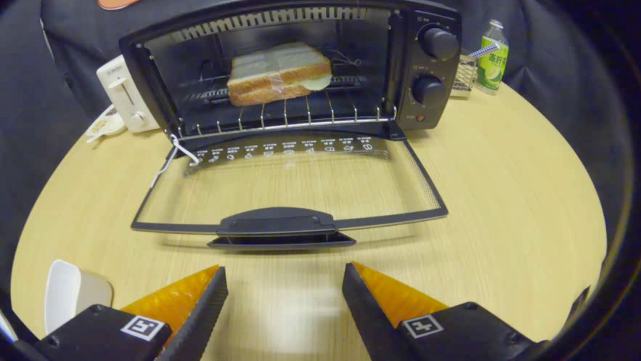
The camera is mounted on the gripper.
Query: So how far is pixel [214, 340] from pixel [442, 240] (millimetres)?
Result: 215
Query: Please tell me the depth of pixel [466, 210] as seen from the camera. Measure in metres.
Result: 0.217
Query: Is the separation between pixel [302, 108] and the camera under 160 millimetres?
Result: no
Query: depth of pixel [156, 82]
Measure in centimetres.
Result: 19.2
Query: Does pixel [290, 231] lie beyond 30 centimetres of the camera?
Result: no
